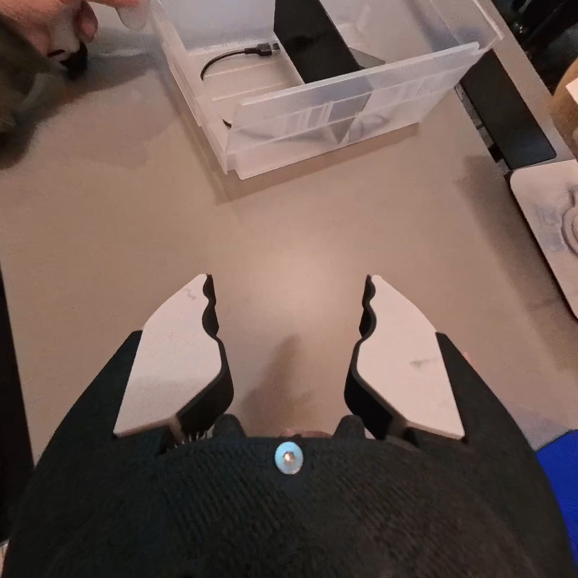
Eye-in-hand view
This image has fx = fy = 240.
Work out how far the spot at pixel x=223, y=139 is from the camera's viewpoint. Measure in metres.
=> 0.223 m
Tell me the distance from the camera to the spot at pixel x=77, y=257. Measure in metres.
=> 0.227 m
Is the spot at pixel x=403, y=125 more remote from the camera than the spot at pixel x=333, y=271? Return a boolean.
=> true
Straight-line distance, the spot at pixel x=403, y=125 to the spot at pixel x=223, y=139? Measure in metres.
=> 0.245 m
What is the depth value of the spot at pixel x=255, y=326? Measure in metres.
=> 0.239 m
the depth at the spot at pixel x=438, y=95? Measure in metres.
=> 0.285 m
